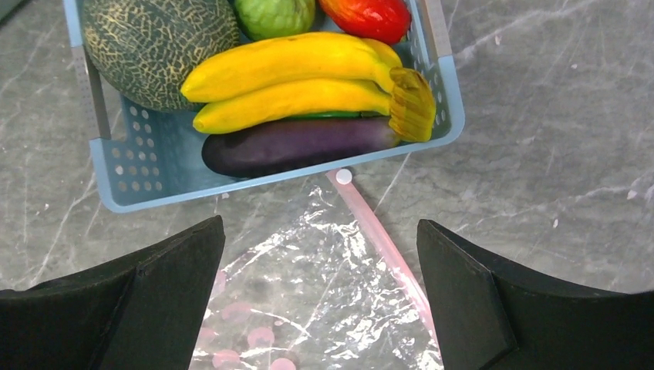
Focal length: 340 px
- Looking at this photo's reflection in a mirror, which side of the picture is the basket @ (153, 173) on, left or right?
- Right.
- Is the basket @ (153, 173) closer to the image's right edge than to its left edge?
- No.
